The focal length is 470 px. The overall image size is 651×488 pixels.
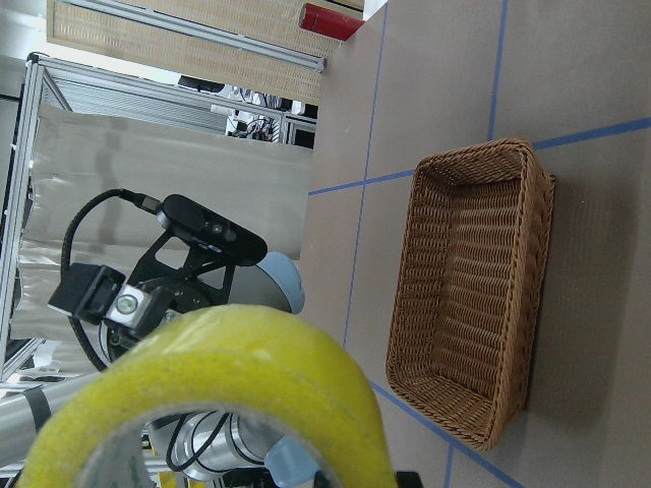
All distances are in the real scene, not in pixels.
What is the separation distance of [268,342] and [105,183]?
1.89m

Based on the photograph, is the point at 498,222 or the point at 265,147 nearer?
the point at 498,222

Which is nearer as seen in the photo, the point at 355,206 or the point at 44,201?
the point at 355,206

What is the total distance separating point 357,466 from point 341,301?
1.01 m

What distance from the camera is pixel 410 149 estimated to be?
881 mm

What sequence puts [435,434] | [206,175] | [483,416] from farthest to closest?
[206,175], [435,434], [483,416]

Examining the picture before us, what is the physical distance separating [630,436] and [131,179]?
1803mm

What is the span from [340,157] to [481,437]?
0.83 m

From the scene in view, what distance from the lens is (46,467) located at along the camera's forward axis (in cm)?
11.9

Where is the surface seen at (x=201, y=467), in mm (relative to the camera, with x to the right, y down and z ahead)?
(-143, 260, 542)

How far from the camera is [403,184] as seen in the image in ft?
2.92

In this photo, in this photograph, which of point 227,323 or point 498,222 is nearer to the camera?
point 227,323

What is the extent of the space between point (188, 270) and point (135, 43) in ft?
5.57

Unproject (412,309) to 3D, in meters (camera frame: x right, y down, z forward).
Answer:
(0.132, 0.103, 0.716)

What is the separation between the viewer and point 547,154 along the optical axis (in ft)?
1.85

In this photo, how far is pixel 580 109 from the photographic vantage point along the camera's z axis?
20.68 inches

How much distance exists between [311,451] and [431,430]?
672 millimetres

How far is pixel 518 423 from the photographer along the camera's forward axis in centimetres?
56.1

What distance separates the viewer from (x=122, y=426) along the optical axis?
0.12 meters

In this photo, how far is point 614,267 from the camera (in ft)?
1.53

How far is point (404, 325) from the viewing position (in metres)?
0.72

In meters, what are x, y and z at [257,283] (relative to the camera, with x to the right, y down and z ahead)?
(-0.067, 0.040, 0.464)

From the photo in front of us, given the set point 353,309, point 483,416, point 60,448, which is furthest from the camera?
point 353,309
